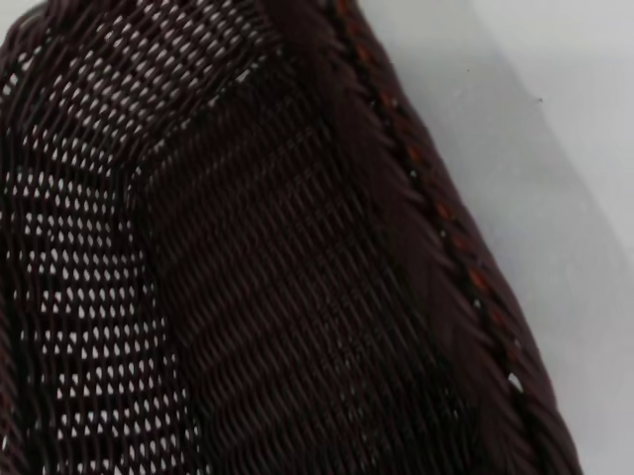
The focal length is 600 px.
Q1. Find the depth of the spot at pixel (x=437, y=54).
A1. around 0.325 metres

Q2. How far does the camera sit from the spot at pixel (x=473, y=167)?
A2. around 0.304 metres

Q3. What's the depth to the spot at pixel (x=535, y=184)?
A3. around 0.288 metres

